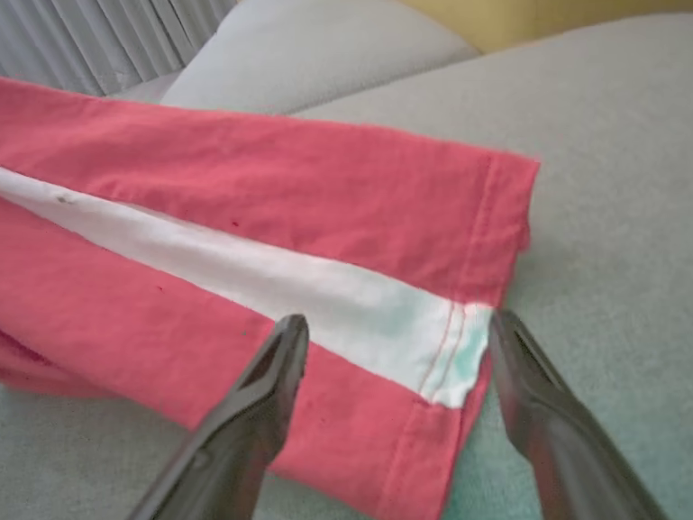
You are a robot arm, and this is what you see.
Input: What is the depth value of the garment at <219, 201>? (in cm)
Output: 19 centimetres
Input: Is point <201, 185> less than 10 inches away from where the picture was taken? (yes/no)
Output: yes
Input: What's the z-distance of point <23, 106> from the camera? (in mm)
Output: 224 millimetres
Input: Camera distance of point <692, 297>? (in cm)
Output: 16 centimetres
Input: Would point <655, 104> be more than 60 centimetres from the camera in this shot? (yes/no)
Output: no
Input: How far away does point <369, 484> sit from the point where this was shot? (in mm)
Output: 136 millimetres
